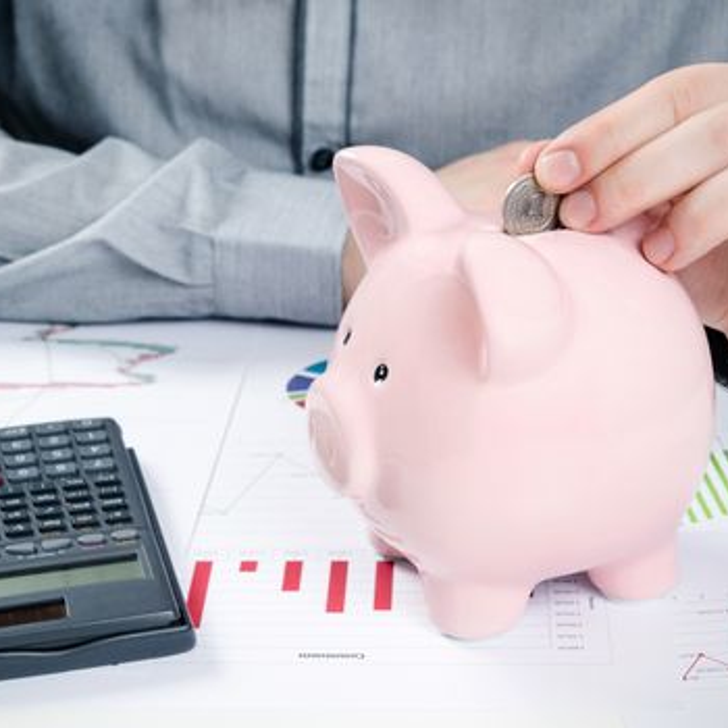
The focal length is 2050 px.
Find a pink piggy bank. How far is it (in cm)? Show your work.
Position in the image: (508, 402)
Endpoints: (358, 148), (629, 598)
Size in pixels = sqrt((629 - 358)^2 + (598 - 148)^2) = 525 px
Physical size ≈ 16.3 cm
Depth = focal length * physical size / size in pixels = 2050 * 16.3 / 525 = 63.6 cm
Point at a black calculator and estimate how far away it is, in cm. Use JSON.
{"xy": [36, 554], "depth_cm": 69.2}
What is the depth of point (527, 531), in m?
0.635
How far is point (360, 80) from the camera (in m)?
0.945
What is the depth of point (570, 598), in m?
0.692
